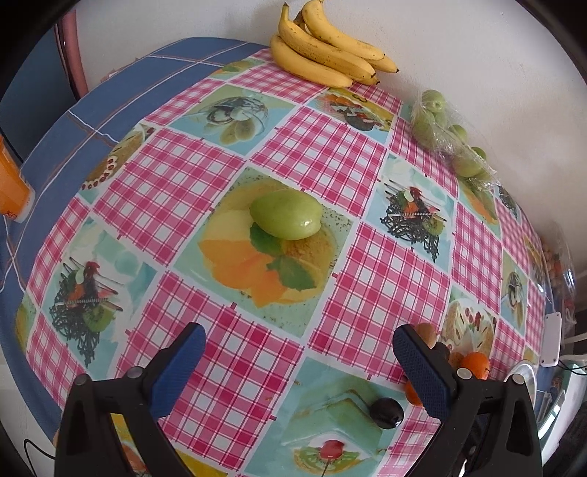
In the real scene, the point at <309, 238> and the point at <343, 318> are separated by 7.1 centimetres, point to point.
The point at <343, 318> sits 17.0 centimetres from the camera.
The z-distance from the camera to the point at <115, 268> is 14.3 centimetres.
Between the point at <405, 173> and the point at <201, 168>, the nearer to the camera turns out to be the point at <201, 168>.
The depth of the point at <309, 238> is 18.6 centimetres.
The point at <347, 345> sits 16.3 centimetres from the camera.
